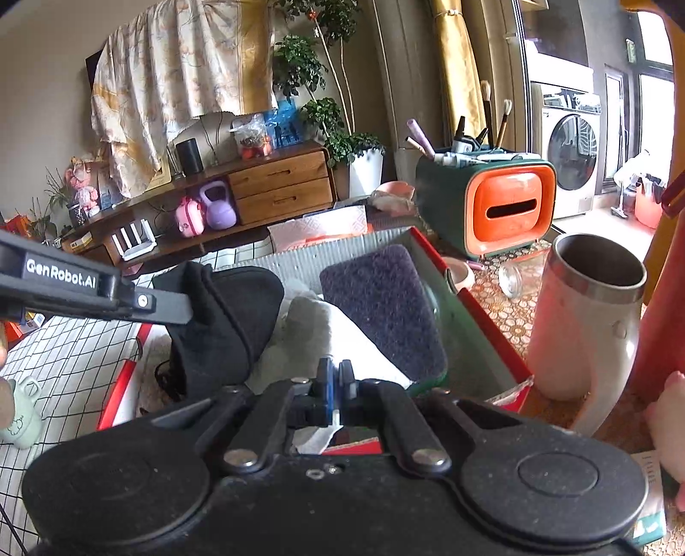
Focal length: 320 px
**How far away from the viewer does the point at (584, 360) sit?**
about 167 millimetres

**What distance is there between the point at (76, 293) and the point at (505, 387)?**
about 219 millimetres

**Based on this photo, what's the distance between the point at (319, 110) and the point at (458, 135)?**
about 1334 millimetres

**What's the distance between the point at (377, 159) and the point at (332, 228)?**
about 1407 millimetres

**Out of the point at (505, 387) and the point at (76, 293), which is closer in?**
the point at (76, 293)

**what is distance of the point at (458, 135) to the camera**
about 408 millimetres

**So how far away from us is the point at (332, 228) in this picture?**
about 381 millimetres

